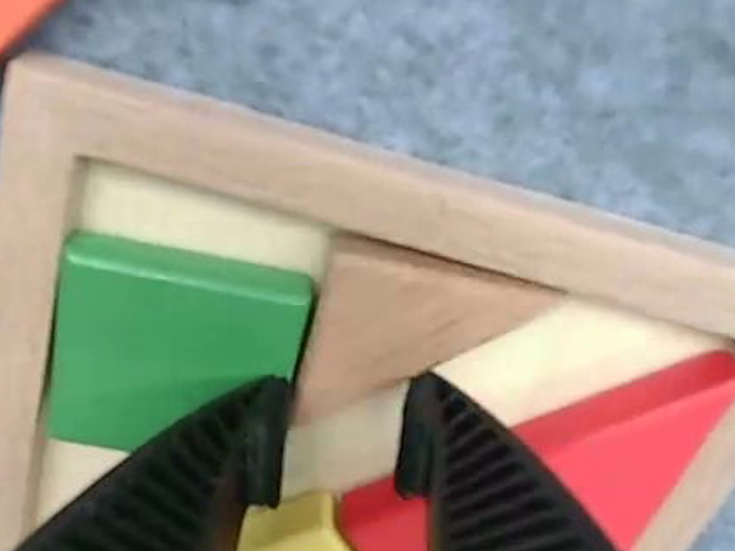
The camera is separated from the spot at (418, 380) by 121 millimeters.
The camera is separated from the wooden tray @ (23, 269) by 109 millimeters.
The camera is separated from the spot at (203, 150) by 101 millimeters.
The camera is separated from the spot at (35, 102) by 96 millimeters.
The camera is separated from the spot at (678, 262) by 111 millimeters.
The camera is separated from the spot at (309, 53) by 102 millimeters.
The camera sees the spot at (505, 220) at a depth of 107 millimeters.
